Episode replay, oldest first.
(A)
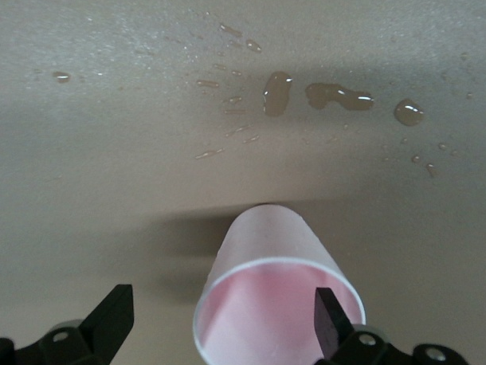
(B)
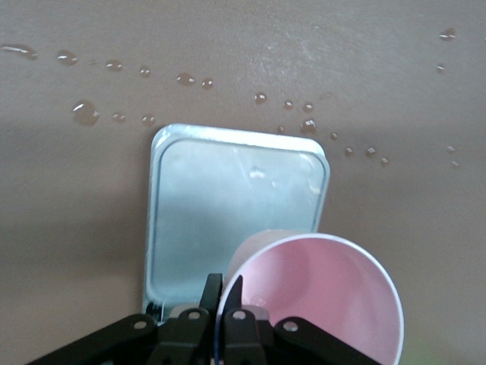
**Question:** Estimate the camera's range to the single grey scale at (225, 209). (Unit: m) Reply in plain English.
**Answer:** The camera is 0.239 metres from the single grey scale at (225, 209).

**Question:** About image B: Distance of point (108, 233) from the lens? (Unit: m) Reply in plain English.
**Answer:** Approximately 0.268 metres.

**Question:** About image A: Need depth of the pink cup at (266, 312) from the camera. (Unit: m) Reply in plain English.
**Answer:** The depth is 0.189 metres.

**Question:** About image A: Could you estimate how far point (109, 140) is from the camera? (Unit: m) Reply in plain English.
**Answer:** Approximately 0.195 metres.

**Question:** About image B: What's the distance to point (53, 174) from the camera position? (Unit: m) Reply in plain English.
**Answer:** Looks like 0.246 metres.

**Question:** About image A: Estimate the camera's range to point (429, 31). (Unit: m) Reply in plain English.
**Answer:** Roughly 0.177 metres.

